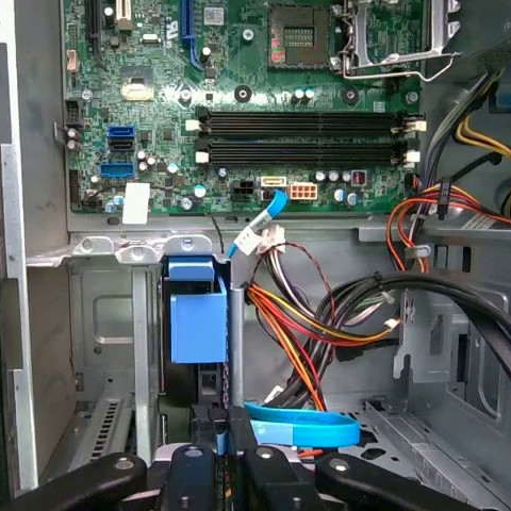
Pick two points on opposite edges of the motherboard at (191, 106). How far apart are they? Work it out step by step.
Actual span: about 24.3 cm
Endpoints: (64, 106), (417, 106)
Apparent span = 417 - 64 = 353 px
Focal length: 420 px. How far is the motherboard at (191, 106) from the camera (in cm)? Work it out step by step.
Depth = focal length * actual span / apparent span = 420 * 24.3 / 353 = 28.9 cm
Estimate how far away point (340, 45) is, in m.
0.286
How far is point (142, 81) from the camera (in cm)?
28.2
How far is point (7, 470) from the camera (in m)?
0.143
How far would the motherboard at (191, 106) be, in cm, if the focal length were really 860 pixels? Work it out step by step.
Depth = focal length * actual span / apparent span = 860 * 24.3 / 353 = 59.2 cm
